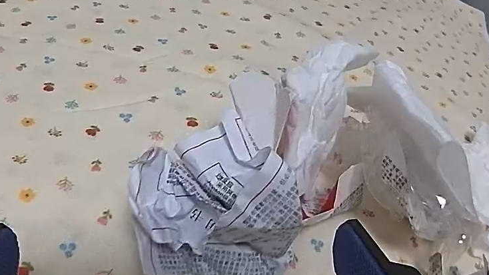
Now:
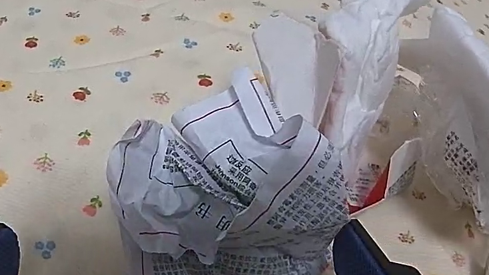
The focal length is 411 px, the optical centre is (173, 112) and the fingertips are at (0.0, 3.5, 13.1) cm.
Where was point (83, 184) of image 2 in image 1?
[97, 201]
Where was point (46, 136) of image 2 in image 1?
[66, 163]
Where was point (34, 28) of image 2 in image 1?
[50, 75]
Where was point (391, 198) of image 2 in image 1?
[345, 212]
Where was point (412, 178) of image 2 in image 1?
[361, 198]
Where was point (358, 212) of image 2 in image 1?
[311, 218]
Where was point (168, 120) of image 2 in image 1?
[172, 148]
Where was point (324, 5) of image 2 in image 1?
[294, 58]
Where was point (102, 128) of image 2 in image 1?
[111, 158]
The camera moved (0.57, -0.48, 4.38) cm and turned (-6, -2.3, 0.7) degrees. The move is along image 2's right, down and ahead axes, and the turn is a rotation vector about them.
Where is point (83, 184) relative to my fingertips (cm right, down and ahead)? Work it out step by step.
Same point in image 1: (97, 201)
Lens distortion: small
Corrected for the turn = (97, 201) rotated by (6, 2.3, -0.7) degrees = (116, 157)
Parallax in x = 116 - 83 = 33 px
Pixels from centre = 116 - 173 = -57 px
Depth = (focal length * move right - pixels from centre * move ahead) / parallax = (411 * 0.57 - (-57) * 4.38) / 33 = (234.27 - (-249.66)) / 33 = 483.93 / 33 = 14.7 cm
Right of the camera = (x - centre x) * depth / focal length = (83 - 173) * 14.7 / 411 = -3.2 cm
Down from the camera = (y - centre y) * depth / focal length = (184 - 112) * 14.7 / 411 = 2.6 cm
From the fingertips = (right, down, depth) - fingertips = (-3.2, 2.6, 14.7) - (0.0, 3.5, 13.1) = (-3.2, -0.9, 1.6) cm
Would closing now pinch that exact spot? no
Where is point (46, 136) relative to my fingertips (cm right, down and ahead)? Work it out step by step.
Same point in image 1: (66, 163)
Lens distortion: small
Corrected for the turn = (66, 163) rotated by (6, 2.3, -0.7) degrees = (85, 121)
Parallax in x = 85 - 46 = 39 px
Pixels from centre = 85 - 173 = -88 px
Depth = (focal length * move right - pixels from centre * move ahead) / parallax = (411 * 0.57 - (-88) * 4.38) / 39 = (234.27 - (-385.44)) / 39 = 619.71 / 39 = 15.9 cm
Right of the camera: about -5.1 cm
Down from the camera: about 1.0 cm
From the fingertips = (right, down, depth) - fingertips = (-5.1, 1.0, 15.9) - (0.0, 3.5, 13.1) = (-5.1, -2.5, 2.8) cm
Would closing now pinch that exact spot? no
